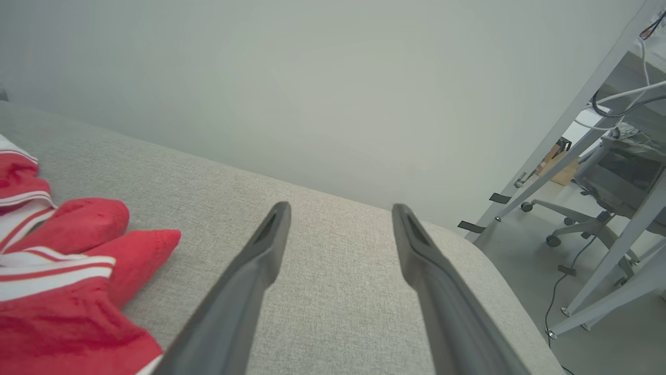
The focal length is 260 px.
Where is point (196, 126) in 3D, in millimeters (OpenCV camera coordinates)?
(-269, -119, 507)

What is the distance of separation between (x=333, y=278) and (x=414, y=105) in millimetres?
342

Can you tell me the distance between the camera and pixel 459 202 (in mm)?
541

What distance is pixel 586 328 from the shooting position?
2.706 ft

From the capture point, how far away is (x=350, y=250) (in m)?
0.28

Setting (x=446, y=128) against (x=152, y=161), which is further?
(x=446, y=128)

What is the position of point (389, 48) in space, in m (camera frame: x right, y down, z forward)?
(0.092, -0.221, 0.406)

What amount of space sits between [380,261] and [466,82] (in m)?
0.34

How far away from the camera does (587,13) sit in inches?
14.08

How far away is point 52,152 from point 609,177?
181.6 centimetres

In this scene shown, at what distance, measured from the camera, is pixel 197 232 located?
8.83 inches

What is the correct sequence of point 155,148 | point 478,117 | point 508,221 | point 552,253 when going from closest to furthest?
point 155,148 → point 478,117 → point 552,253 → point 508,221

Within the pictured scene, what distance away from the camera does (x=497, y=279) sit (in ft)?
1.14

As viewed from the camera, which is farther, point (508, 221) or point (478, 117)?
point (508, 221)

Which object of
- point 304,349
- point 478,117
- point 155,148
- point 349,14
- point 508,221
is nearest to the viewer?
point 304,349

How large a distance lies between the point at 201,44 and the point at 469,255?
1.789ft

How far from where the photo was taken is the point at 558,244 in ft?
4.33

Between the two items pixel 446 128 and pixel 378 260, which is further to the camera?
pixel 446 128

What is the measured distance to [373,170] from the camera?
51.5 cm

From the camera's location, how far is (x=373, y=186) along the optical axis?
53.5 centimetres

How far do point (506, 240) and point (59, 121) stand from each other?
1534 mm

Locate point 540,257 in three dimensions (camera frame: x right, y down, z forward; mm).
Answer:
(989, 336, 1190)

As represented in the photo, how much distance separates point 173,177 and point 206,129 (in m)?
0.26
